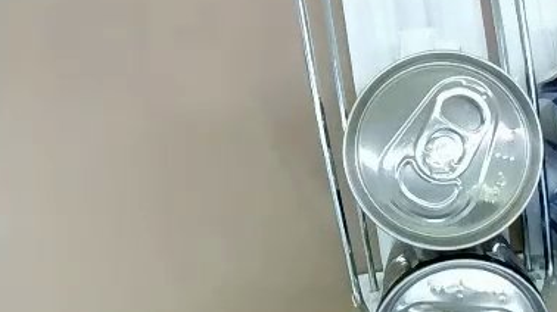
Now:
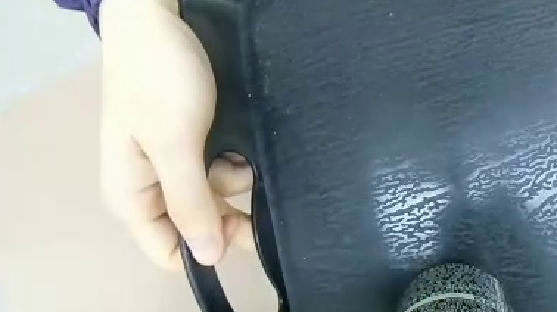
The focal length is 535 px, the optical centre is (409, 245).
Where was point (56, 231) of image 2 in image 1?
out of view
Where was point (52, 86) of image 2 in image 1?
out of view
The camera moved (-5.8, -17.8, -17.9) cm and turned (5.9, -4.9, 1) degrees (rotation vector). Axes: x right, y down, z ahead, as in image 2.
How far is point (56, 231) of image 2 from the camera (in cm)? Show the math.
Match in image 1: out of view, so can't triangulate
Estimated depth: about 46.1 cm
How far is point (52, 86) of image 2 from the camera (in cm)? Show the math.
Match in image 1: out of view, so can't triangulate
Estimated depth: about 43.9 cm
